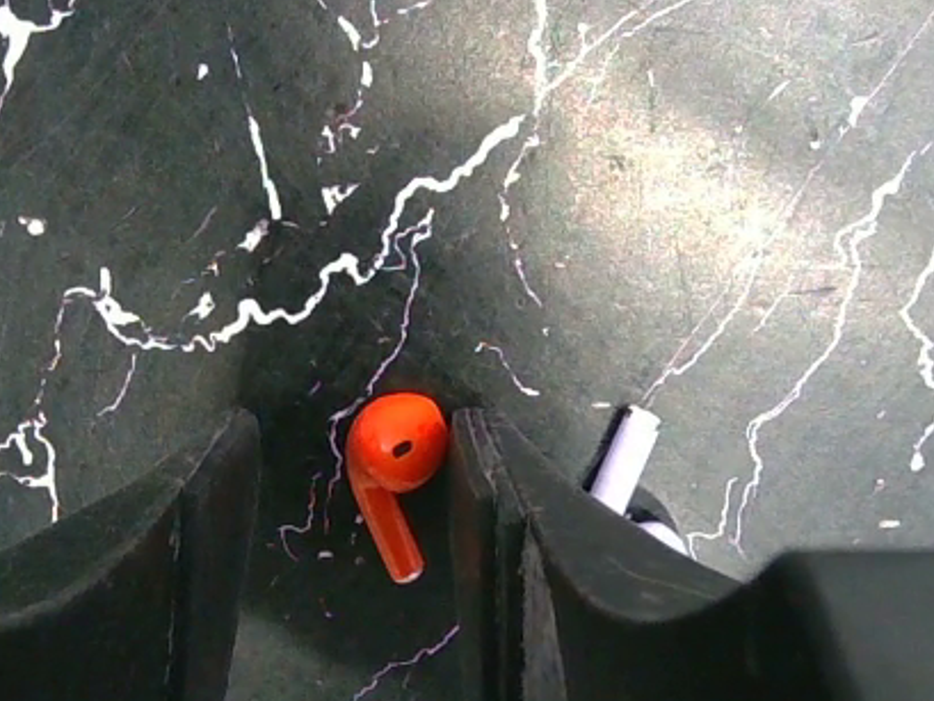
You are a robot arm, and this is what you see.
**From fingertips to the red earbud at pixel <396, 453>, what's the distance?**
9 millimetres

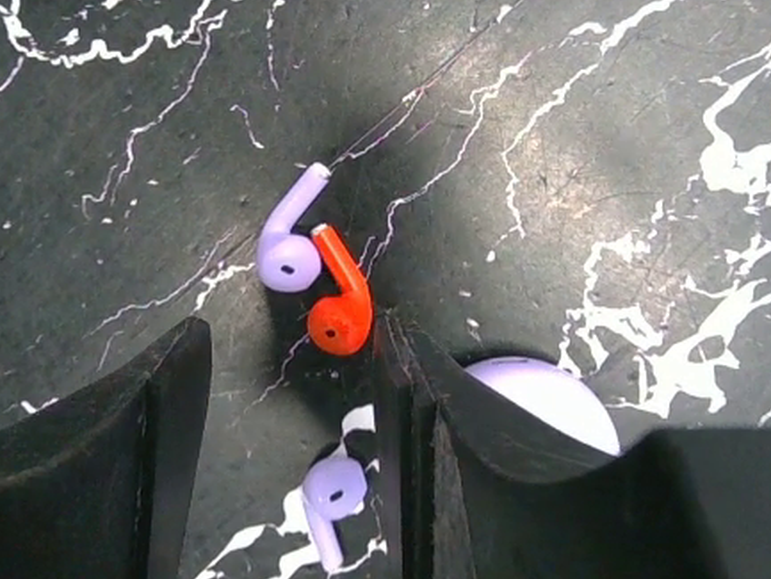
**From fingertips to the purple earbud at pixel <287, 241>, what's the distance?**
30 millimetres

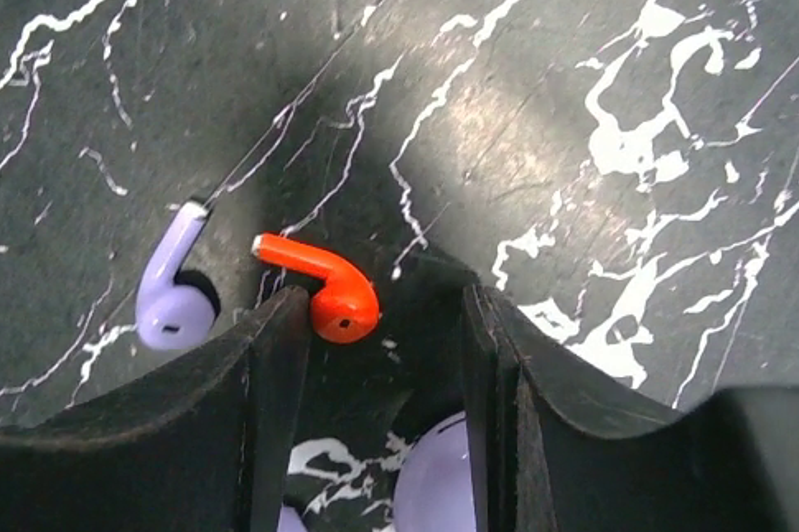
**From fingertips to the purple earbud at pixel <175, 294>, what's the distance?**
46 millimetres

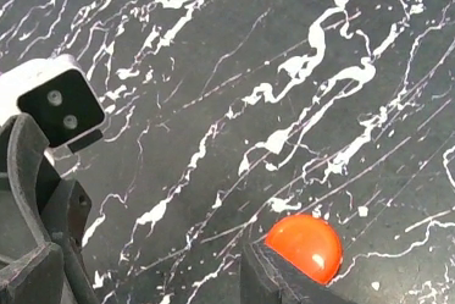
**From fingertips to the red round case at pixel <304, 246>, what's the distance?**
180 millimetres

